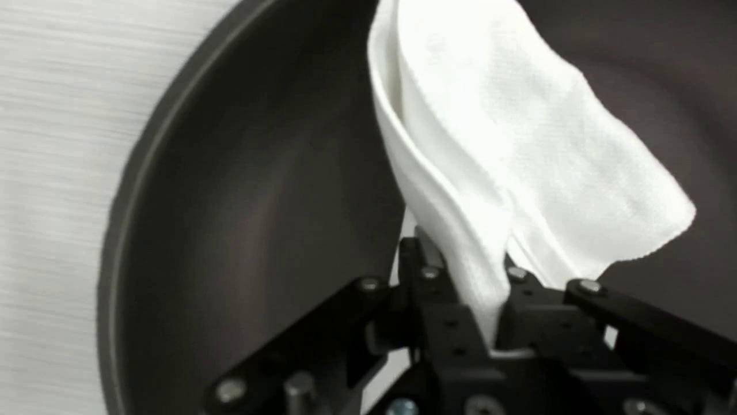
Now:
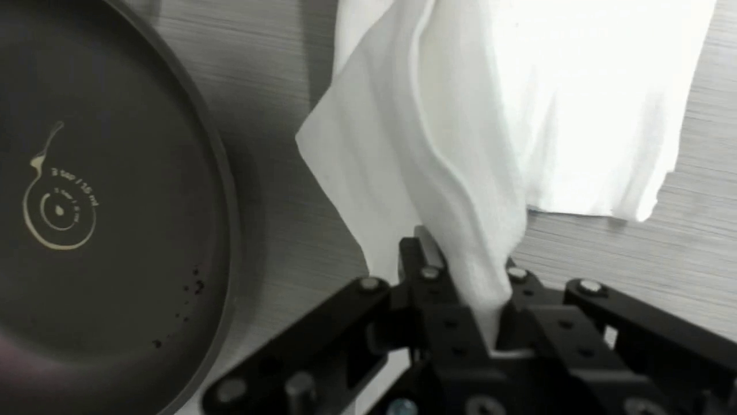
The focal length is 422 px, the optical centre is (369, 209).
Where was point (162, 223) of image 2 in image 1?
hidden
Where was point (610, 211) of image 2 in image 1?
out of view
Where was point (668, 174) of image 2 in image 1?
out of view
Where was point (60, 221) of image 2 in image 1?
hidden
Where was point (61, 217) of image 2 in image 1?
hidden
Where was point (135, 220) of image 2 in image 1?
hidden
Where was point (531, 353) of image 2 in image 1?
on the gripper
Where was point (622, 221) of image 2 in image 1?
out of view
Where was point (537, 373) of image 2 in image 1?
on the gripper
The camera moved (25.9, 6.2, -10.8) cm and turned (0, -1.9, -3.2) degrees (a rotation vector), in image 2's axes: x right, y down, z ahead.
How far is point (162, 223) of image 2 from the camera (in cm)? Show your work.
In image 1: hidden, so can't triangulate
Estimated depth ≈ 29.8 cm
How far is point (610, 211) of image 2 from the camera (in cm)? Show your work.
In image 1: out of view, so can't triangulate
Estimated depth ≈ 25.2 cm
